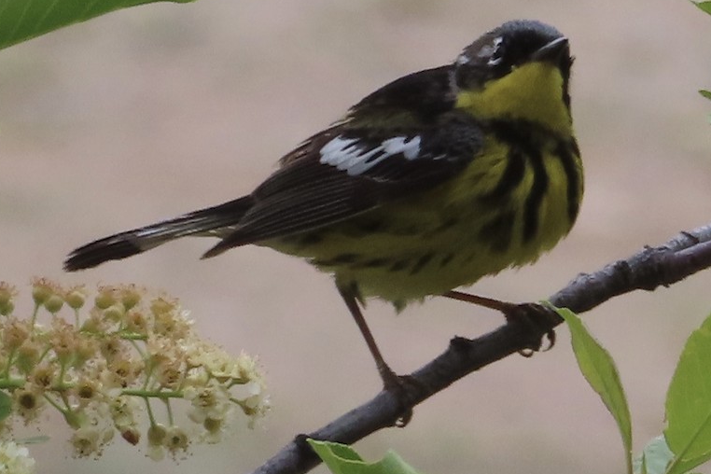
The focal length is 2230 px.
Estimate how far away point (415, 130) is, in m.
0.438
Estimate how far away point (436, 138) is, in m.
0.431
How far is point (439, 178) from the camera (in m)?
0.424
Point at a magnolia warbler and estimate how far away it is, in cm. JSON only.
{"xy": [413, 181], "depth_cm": 42.5}
